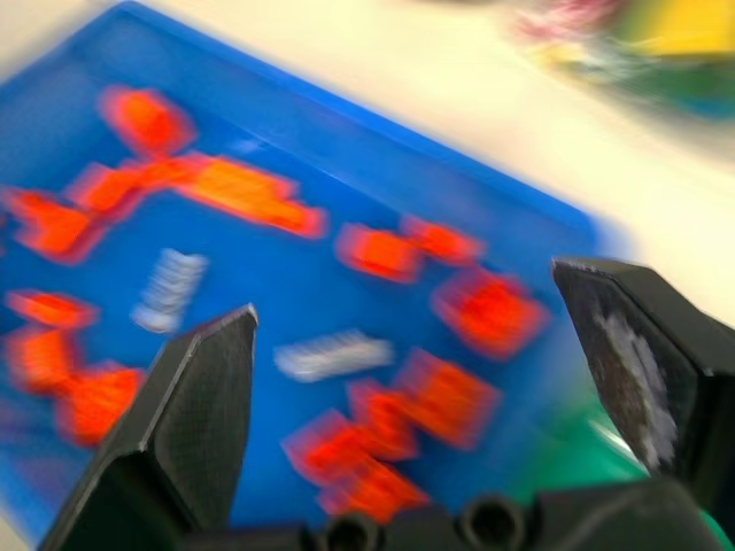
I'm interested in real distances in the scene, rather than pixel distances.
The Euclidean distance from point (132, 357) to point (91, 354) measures 20 millimeters.
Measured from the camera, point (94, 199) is 267 millimeters away.
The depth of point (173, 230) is 263 millimeters.
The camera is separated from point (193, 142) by 288 millimeters.
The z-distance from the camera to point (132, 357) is 225 millimeters.
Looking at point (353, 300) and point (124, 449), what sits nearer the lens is point (124, 449).
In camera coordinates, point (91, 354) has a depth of 223 millimeters.
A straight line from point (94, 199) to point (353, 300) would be 166 millimeters long.
